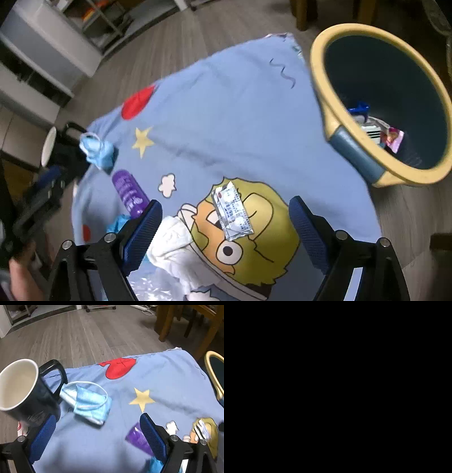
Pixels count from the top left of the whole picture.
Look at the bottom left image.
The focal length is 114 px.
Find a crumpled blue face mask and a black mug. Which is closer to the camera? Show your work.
Crumpled blue face mask: at (89, 402), depth ≈ 17.6 cm
Black mug: at (25, 391), depth ≈ 14.7 cm
Compare the depths: 14.7 < 17.6
Answer: black mug
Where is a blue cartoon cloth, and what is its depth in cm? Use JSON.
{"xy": [164, 378], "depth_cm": 24.1}
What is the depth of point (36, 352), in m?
0.723
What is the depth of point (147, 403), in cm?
21.1
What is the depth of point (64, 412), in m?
0.209
